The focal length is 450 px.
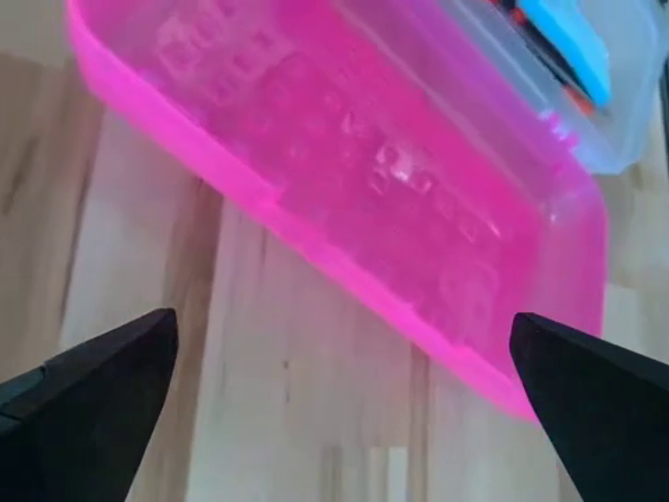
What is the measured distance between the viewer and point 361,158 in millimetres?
198

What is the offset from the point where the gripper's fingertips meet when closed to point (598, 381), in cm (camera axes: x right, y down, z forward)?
(4.2, 0.3, -2.8)

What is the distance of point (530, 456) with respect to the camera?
21.8cm

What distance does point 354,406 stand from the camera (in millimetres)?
176

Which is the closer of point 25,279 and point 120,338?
point 120,338

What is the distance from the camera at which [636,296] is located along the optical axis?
0.28m

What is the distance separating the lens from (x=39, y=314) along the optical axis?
129 mm

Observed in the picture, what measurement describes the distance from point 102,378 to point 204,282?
3.31 inches

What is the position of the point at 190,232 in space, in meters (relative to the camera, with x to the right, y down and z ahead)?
(-0.050, -0.007, 0.155)

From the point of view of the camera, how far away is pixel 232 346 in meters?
0.16

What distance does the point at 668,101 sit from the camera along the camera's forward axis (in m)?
0.35

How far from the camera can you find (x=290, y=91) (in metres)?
0.19

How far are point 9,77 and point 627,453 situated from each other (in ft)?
0.60

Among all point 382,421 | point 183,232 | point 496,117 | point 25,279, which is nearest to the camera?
point 25,279

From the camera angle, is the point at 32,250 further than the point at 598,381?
Yes

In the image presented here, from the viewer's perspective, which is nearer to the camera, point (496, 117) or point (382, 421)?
point (382, 421)

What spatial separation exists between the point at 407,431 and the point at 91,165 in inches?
6.12

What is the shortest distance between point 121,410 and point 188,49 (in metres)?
0.14

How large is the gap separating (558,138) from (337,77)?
120 mm

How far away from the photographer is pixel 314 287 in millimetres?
176

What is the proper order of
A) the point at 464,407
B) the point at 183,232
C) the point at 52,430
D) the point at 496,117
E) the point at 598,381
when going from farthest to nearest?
the point at 496,117, the point at 464,407, the point at 183,232, the point at 598,381, the point at 52,430

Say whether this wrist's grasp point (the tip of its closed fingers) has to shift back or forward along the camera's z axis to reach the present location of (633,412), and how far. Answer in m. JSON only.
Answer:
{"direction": "back", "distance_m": 0.035}

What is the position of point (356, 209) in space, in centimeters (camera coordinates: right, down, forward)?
(0.9, -1.7, 19.1)

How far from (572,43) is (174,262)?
0.807 feet

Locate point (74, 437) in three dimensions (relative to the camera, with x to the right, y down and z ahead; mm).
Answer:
(-39, 28, 65)

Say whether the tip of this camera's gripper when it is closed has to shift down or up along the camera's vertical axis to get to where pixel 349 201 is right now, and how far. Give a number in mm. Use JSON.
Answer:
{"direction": "up", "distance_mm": 41}

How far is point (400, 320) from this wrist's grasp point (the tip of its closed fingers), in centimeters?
7.5
